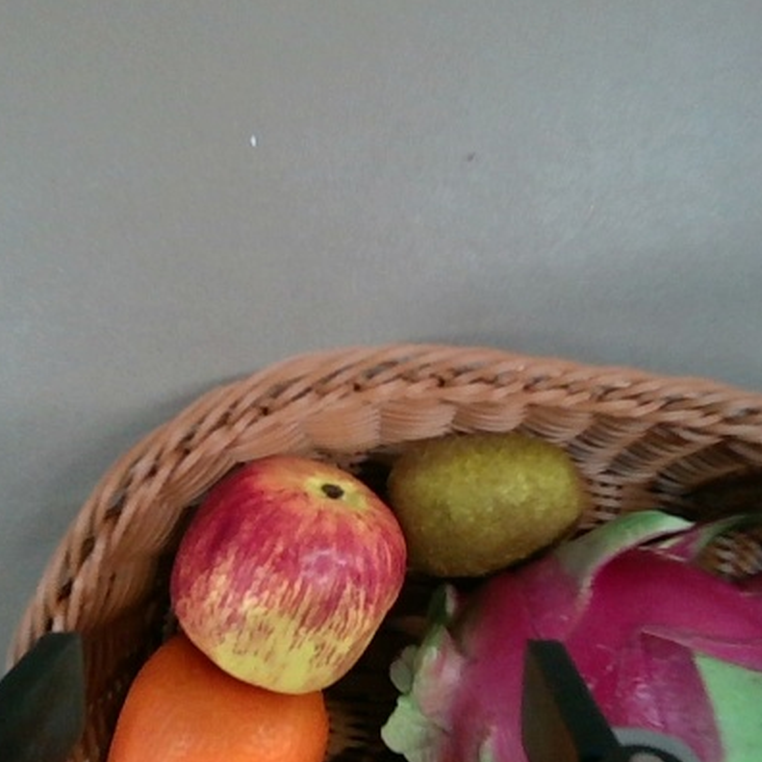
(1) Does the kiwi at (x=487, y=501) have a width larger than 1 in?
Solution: yes
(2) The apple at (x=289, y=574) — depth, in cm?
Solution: 21.2 cm
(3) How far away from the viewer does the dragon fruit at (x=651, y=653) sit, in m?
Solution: 0.210 m
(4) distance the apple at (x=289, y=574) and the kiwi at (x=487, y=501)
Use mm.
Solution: 69 mm
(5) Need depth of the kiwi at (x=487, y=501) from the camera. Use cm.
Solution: 23.9 cm
